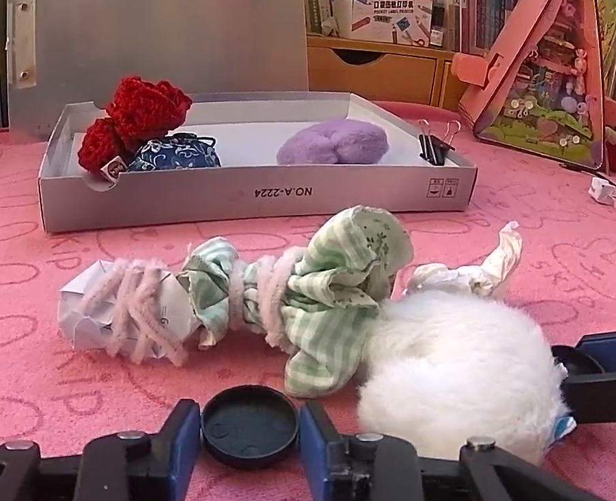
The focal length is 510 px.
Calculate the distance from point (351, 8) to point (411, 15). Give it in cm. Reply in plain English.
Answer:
Around 8.5 centimetres, point to point.
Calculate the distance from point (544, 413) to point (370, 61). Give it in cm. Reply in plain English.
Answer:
Around 54.2 centimetres, point to point.
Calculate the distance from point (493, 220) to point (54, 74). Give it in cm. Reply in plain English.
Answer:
Around 42.2 centimetres, point to point.
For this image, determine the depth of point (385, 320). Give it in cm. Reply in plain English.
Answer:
Roughly 18.1 centimetres.
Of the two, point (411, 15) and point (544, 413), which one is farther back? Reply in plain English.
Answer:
I'd go with point (411, 15).
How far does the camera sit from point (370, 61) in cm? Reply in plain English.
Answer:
That's 60.5 centimetres.
